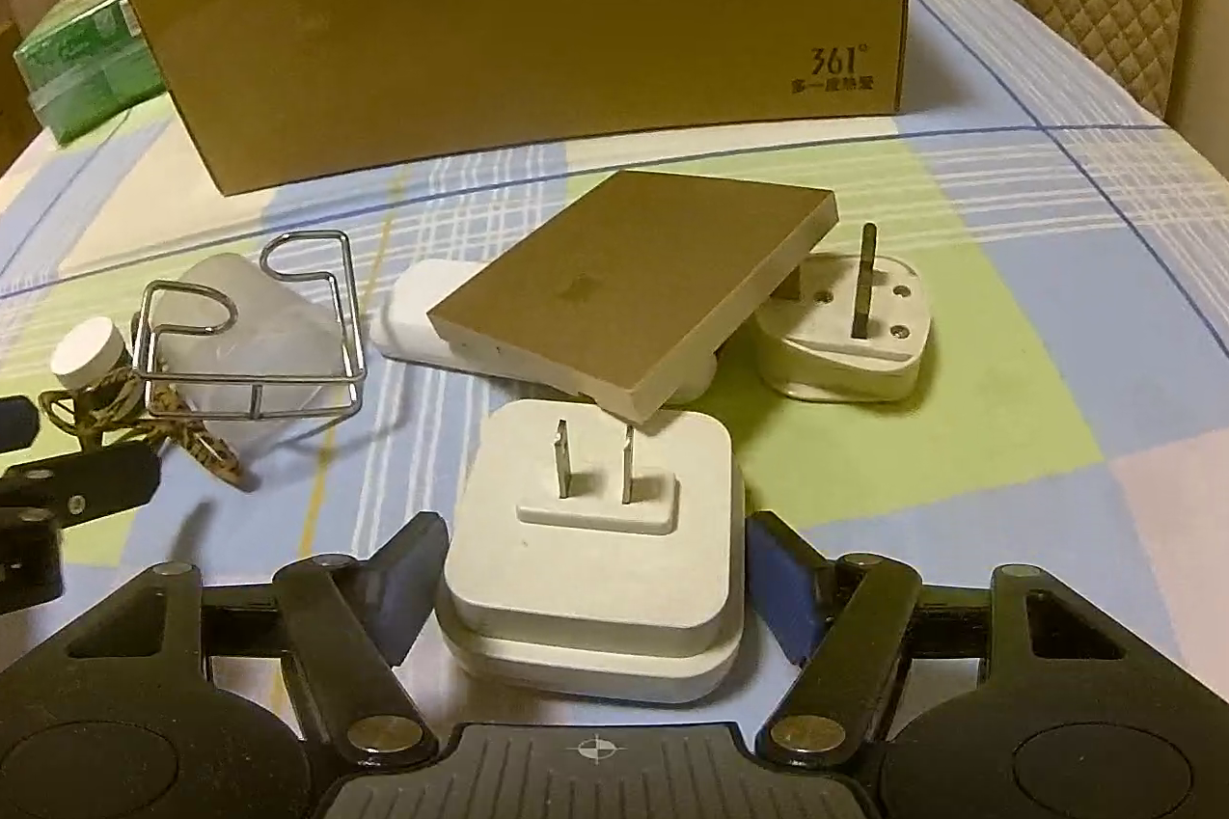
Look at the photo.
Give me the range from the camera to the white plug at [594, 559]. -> 4.7 in
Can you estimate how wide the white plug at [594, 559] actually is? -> 2.0 in
